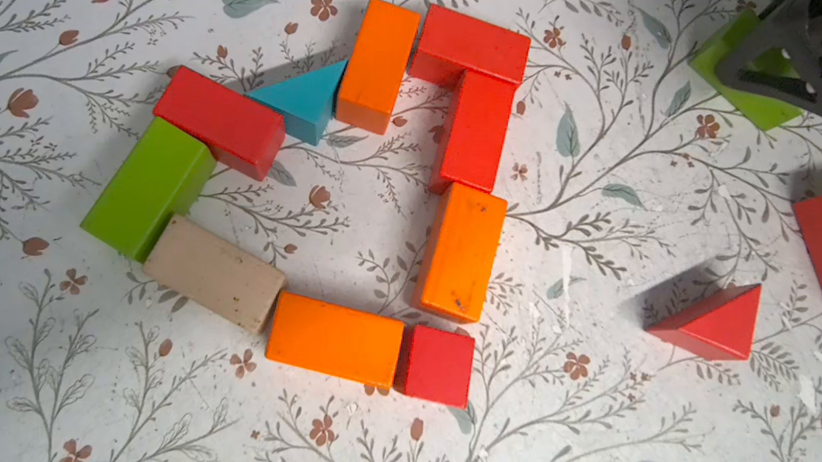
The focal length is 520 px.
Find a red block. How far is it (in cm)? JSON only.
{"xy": [243, 130], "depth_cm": 25.8}
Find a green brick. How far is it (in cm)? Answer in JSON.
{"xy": [161, 179], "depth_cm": 24.5}
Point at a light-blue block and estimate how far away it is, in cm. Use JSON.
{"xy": [300, 97], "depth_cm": 26.5}
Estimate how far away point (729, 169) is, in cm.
31.2
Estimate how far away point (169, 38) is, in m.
0.296
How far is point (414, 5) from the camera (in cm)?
31.7
